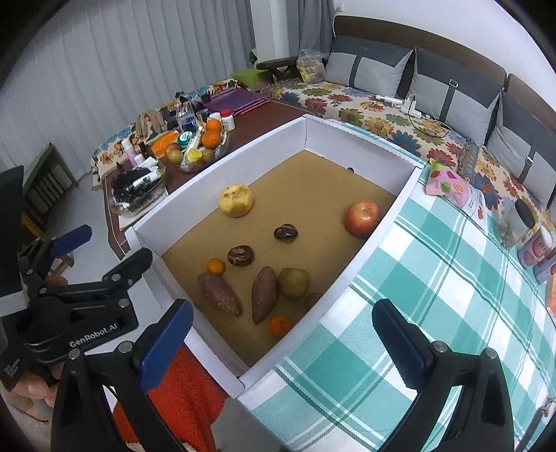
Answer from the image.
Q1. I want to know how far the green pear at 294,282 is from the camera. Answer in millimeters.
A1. Roughly 295mm.

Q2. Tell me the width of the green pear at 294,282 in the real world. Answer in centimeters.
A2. Roughly 4.7cm.

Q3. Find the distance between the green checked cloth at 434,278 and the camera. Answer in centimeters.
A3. Roughly 31.6cm.

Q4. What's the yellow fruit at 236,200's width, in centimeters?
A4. Roughly 6.6cm.

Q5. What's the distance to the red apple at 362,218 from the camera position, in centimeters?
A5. Roughly 33.7cm.

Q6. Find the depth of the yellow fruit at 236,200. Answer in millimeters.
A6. Roughly 381mm.

